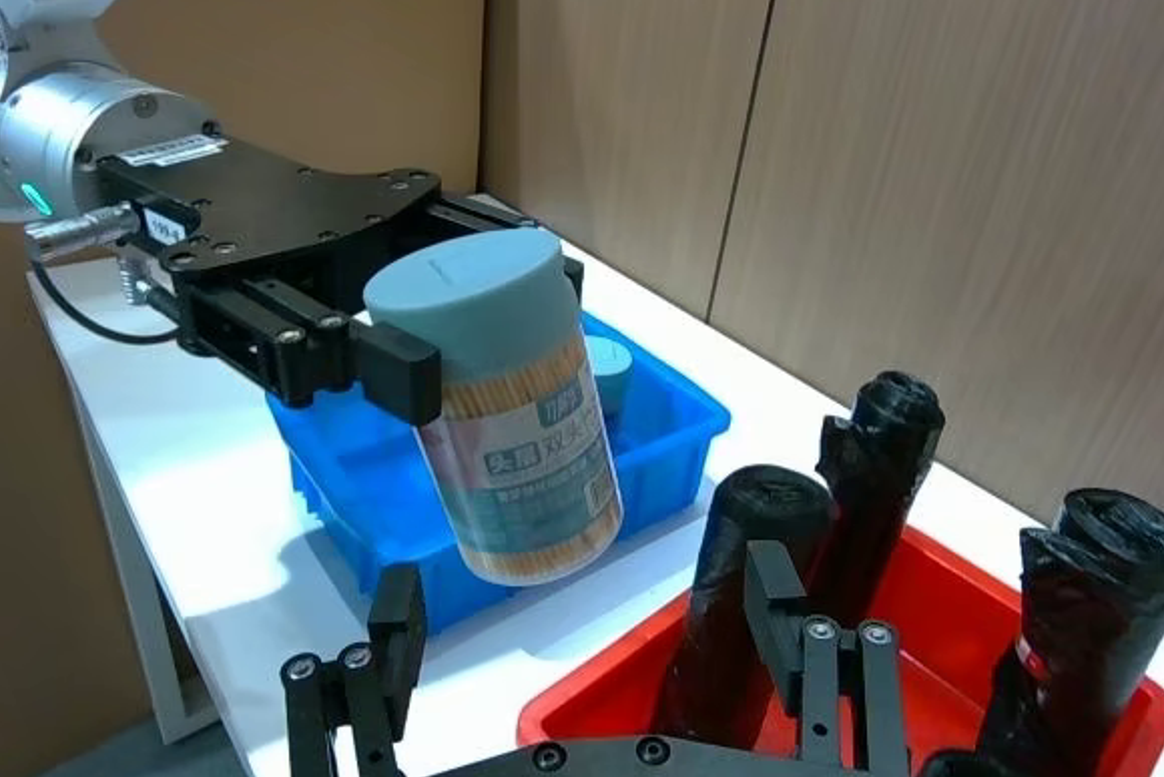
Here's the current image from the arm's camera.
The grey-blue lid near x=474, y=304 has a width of 3.8 centimeters.
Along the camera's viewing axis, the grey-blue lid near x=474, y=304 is 16.7 centimeters out.
